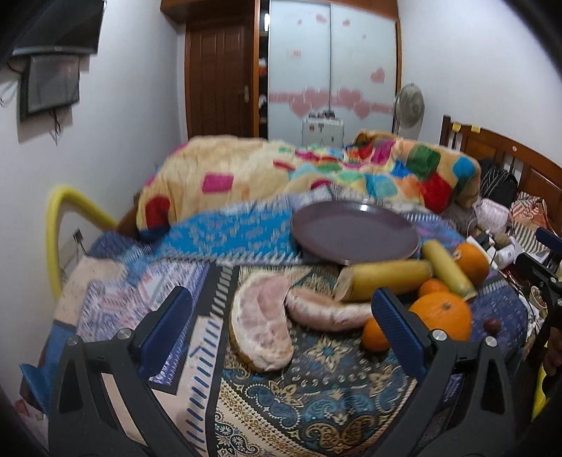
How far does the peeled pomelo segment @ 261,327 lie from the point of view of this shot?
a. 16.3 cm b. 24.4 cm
a
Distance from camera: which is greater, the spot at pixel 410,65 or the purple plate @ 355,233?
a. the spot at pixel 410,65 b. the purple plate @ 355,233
a
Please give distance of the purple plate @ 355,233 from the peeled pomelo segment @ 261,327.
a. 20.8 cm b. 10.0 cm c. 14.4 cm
a
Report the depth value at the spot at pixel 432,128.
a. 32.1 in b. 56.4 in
b
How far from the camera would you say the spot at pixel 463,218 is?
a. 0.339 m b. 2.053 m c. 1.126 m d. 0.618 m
d
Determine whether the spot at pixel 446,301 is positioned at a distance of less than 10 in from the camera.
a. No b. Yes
b
